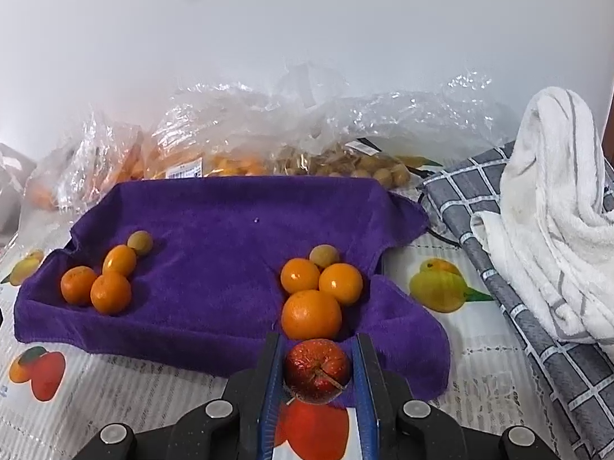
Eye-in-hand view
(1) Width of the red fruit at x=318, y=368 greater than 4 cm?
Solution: No.
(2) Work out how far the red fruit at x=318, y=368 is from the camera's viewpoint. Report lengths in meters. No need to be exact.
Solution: 0.11
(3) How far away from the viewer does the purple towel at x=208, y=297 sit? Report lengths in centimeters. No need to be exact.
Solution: 29
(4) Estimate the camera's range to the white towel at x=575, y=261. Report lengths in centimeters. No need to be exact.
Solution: 21
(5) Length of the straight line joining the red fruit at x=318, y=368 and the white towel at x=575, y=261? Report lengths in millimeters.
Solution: 219
